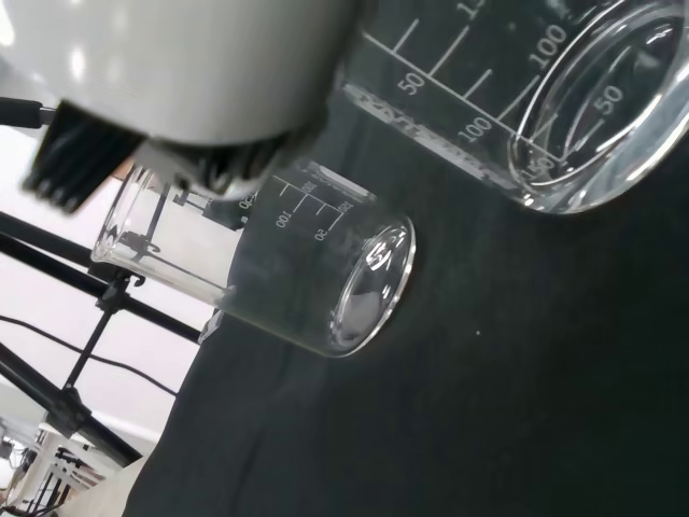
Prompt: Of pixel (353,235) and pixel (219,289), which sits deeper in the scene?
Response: pixel (353,235)

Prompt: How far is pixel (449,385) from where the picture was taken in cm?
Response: 17.1

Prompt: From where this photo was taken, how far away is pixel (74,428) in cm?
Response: 60.1

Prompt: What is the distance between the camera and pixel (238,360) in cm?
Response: 38.9

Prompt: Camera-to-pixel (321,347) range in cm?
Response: 24.7

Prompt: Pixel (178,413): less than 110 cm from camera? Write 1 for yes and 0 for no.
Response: 1

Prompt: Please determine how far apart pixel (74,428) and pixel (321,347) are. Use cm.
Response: 44.2

